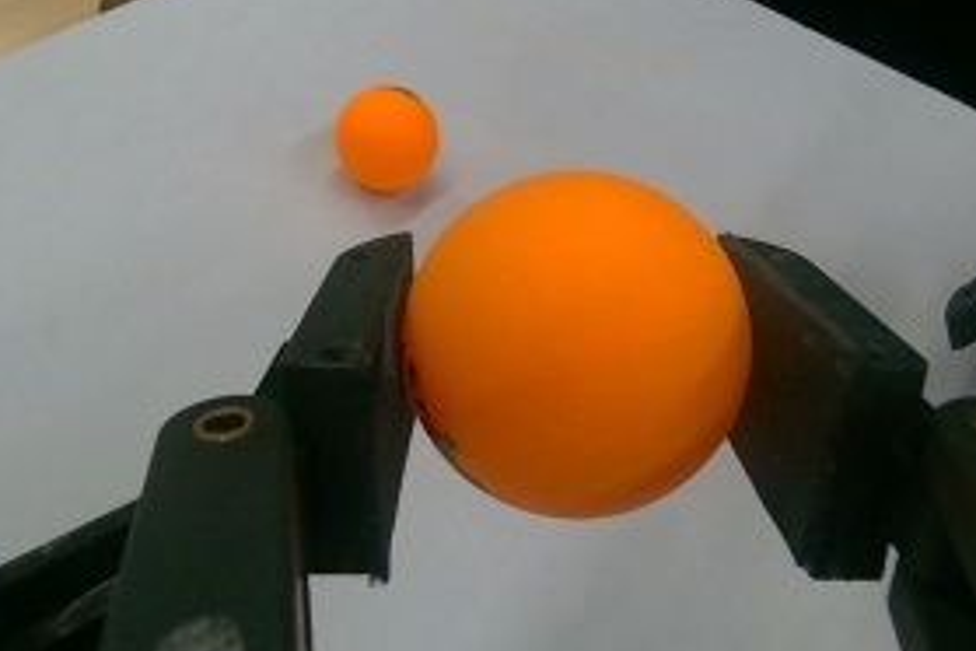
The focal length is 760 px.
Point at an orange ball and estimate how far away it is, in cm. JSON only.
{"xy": [386, 120], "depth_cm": 28.2}
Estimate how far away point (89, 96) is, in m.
0.31
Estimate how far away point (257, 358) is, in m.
0.25
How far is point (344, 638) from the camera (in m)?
0.20
